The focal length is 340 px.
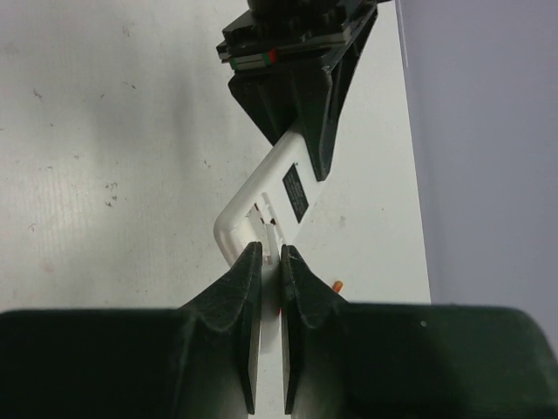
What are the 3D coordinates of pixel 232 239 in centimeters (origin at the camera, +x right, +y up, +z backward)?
(-2.2, -1.5, -17.0)

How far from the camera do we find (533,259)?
580 mm

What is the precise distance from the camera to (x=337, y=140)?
0.527m

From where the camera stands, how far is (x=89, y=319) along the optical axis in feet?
0.109

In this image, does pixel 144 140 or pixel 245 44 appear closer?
pixel 245 44

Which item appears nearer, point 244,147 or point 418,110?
point 244,147

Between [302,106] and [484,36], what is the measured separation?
0.627m

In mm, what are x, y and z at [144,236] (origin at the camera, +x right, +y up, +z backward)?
(-121, -25, -312)

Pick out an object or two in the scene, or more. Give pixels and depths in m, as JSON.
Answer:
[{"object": "remote", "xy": [288, 187], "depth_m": 0.205}]

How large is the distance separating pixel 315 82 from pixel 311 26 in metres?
0.029

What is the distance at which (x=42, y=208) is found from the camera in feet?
0.858

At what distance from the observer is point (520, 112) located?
1.937 ft

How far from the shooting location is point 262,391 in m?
0.378

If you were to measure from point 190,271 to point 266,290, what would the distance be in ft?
0.753

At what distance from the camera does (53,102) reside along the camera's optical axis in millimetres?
275

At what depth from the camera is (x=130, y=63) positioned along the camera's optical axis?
0.322 meters

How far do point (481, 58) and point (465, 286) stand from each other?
43.4 cm
